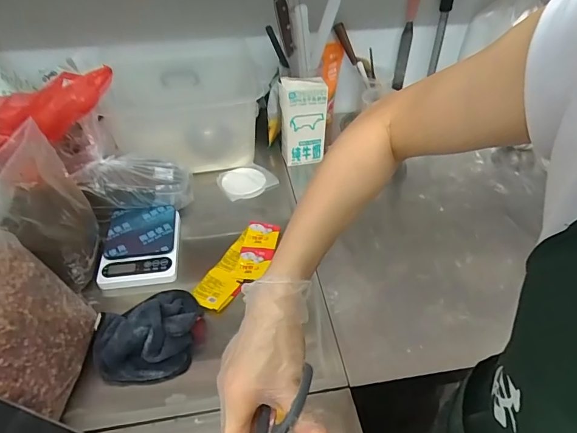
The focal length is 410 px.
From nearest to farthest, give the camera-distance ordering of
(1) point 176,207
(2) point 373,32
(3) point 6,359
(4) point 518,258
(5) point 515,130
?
(5) point 515,130 < (3) point 6,359 < (4) point 518,258 < (1) point 176,207 < (2) point 373,32

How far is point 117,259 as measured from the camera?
73.7cm

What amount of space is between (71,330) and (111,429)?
0.144 m

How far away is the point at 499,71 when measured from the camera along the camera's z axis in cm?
29.2

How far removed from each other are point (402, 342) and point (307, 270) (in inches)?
14.08

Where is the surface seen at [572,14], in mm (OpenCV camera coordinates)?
(164, -116, 236)

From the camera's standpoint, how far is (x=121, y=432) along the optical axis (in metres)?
0.541

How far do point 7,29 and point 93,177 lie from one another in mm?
413

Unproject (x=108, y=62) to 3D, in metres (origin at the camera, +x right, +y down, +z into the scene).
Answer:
(-0.441, -0.378, 1.001)

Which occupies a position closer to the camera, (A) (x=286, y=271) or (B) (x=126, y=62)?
(A) (x=286, y=271)

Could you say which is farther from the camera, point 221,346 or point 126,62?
point 126,62

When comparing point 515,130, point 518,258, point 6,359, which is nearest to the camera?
point 515,130

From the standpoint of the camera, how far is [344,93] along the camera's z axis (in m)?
1.131

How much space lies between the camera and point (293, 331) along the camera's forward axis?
1.099 ft

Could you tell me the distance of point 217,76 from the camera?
104.2 centimetres

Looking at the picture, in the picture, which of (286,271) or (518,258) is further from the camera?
(518,258)

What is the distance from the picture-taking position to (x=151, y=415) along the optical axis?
557mm

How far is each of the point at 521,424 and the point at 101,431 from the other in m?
0.509

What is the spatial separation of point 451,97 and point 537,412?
0.766ft

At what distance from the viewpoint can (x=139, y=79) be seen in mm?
1037

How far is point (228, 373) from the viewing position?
0.322 m

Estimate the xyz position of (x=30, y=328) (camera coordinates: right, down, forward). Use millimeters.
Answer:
(-318, 137, 503)

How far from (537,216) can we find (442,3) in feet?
1.884
